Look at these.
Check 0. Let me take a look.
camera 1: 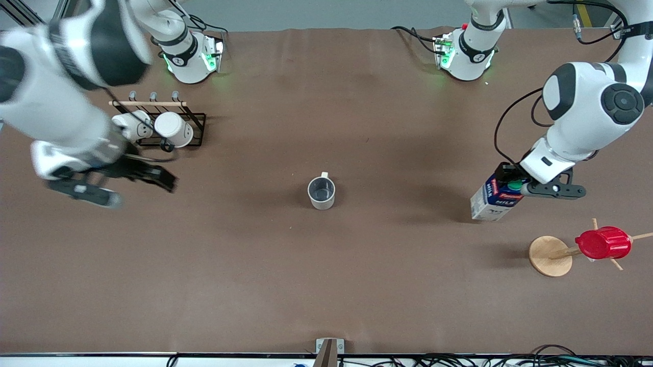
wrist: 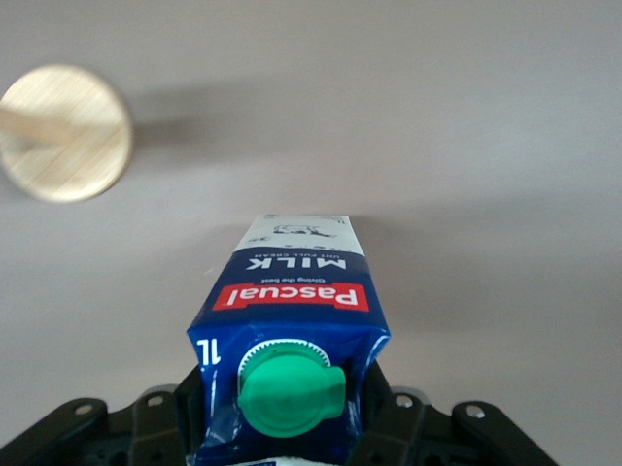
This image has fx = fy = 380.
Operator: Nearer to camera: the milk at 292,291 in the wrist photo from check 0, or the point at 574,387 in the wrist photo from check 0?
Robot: milk at 292,291 in the wrist photo from check 0
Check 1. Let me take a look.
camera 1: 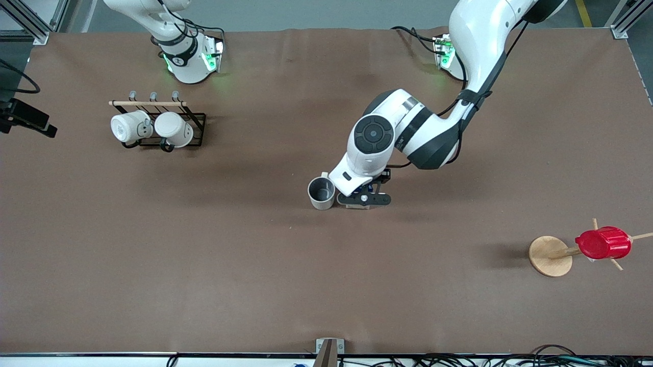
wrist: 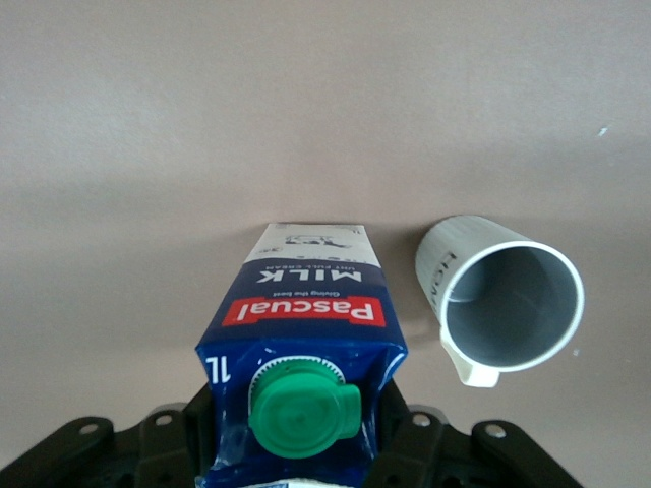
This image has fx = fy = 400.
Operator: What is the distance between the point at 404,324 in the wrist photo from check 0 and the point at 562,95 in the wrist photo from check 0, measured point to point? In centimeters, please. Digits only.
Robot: 27.5
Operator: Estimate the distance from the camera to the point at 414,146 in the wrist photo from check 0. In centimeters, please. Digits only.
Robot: 37.0
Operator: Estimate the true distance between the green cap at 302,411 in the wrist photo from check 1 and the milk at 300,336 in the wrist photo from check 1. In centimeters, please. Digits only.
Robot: 2.2
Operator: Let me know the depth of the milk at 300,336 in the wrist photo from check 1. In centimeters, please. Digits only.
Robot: 12.4
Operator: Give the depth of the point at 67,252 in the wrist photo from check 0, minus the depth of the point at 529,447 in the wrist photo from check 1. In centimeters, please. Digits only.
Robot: 27.7
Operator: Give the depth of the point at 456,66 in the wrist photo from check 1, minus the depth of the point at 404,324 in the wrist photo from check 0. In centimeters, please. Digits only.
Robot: -10.6
